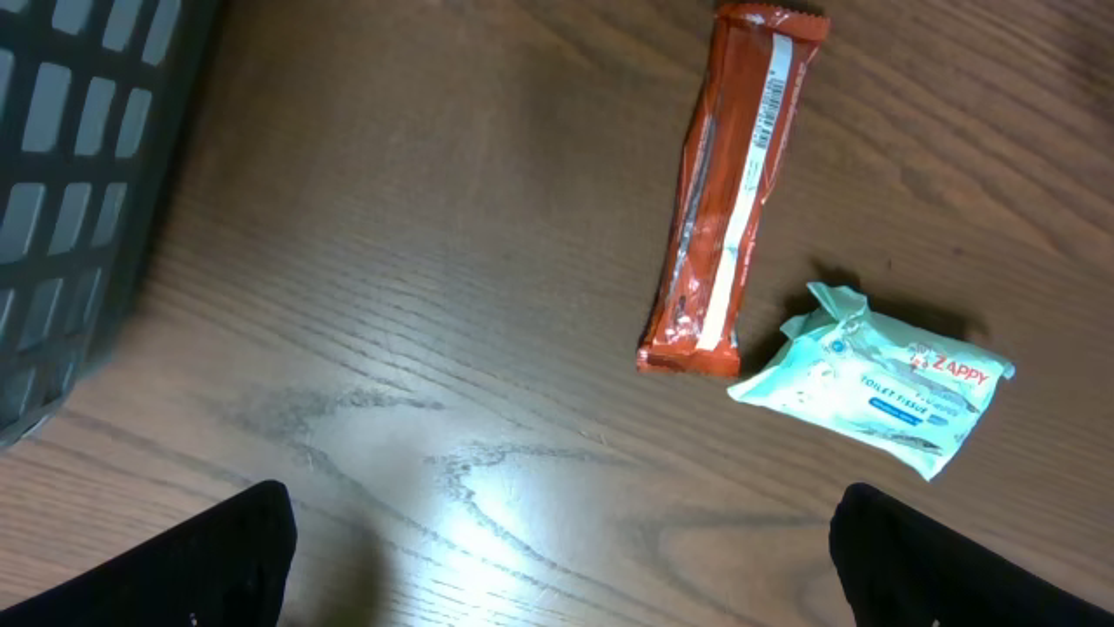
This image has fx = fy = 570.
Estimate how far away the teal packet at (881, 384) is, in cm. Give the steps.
Actual span ≈ 10.3 cm
Edge pixels: (788, 342), (974, 426)
Apparent span = √((974 − 788)² + (426 − 342)²) = 204 px
Depth = focal length × actual span ÷ apparent span = 570 × 10.3 ÷ 204 = 28.8 cm
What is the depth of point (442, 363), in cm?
28.8
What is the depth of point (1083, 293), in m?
0.303
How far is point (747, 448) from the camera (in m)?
0.308
